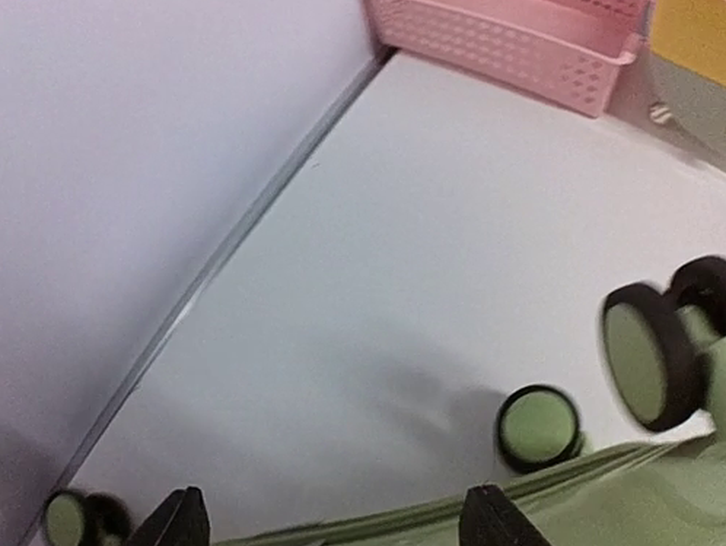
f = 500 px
> What's nearer the camera in this picture, the spot at <477, 399> or the spot at <3, 100>?
The spot at <3, 100>.
> What's nearer the camera in this picture, the spot at <474, 21> or the spot at <184, 529>?
The spot at <184, 529>.
> What's nearer the camera in this picture, the spot at <661, 148> or the spot at <79, 181>?
The spot at <79, 181>.
> Camera-to-spot at <494, 54> range? [cm] No need to be exact.
45 centimeters.
> How far is the spot at <3, 100> from the spot at <79, 181>? [cm] No need to be exact.
8 centimeters.
> How far is it from the spot at <494, 54> over to the spot at <474, 21>? [cm] No need to be exact.
4 centimeters.
